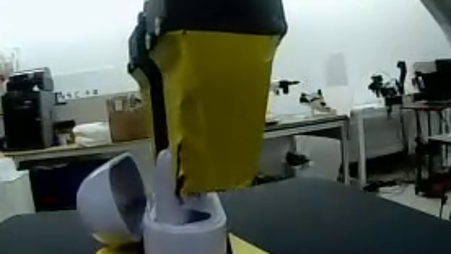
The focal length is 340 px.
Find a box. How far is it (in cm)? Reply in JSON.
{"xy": [126, 113], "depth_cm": 243.6}
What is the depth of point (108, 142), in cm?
244.3
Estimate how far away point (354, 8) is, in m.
3.208
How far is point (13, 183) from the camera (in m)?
1.941
